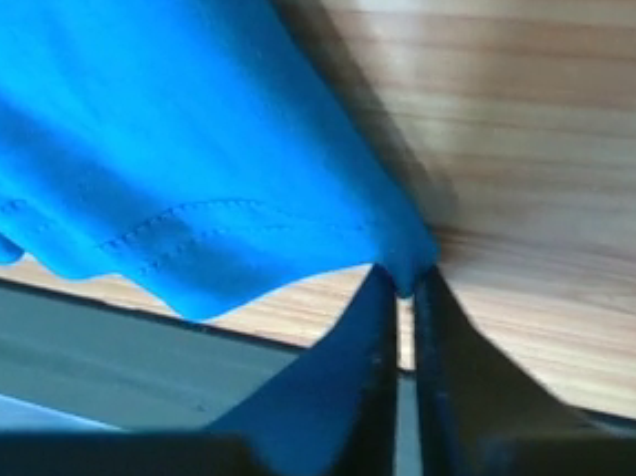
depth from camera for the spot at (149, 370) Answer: Approximately 26 cm.
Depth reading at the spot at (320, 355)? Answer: Approximately 10 cm.
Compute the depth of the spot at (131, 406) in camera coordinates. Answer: Approximately 31 cm.
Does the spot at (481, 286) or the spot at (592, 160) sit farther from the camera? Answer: The spot at (481, 286).
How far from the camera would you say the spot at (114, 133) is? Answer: Approximately 13 cm.
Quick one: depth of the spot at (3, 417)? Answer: Approximately 42 cm.
